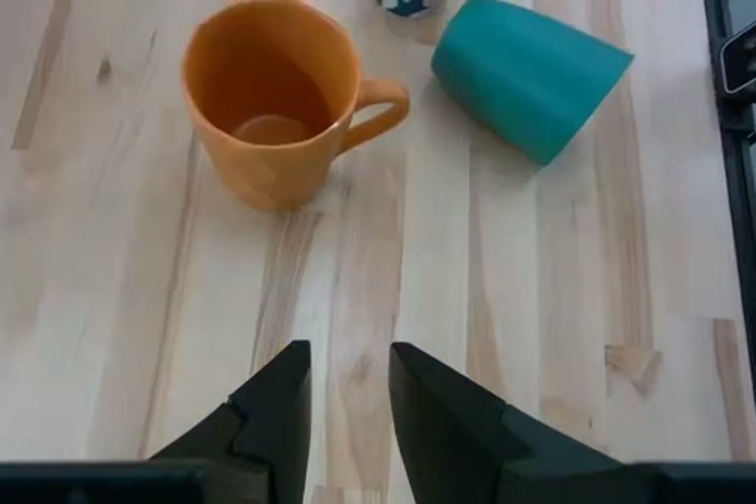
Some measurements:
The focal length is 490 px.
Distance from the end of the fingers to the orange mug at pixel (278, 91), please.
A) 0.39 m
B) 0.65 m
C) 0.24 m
C
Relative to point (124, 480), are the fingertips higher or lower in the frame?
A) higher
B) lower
A
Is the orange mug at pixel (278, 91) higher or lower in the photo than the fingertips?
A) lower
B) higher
B
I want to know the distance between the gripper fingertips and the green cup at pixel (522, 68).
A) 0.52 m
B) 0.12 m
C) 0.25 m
C
